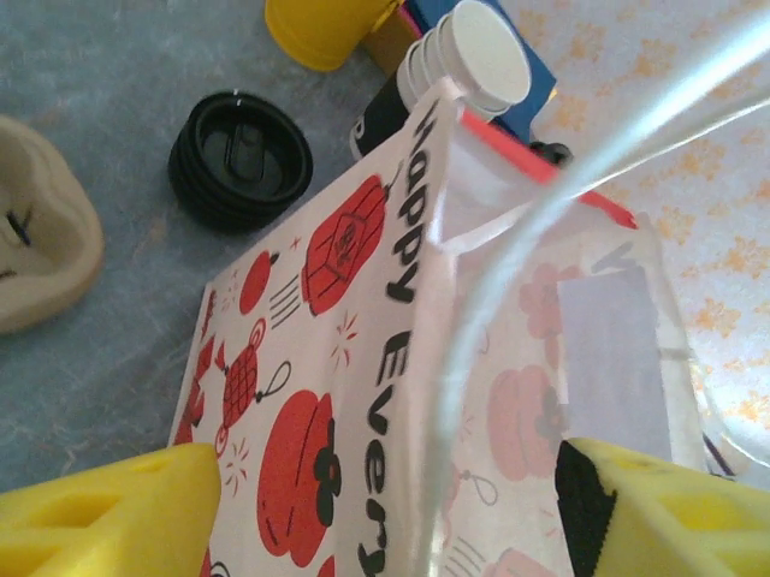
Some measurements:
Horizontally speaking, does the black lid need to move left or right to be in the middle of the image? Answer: right
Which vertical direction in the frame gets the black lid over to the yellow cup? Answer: up
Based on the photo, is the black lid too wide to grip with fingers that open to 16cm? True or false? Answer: False
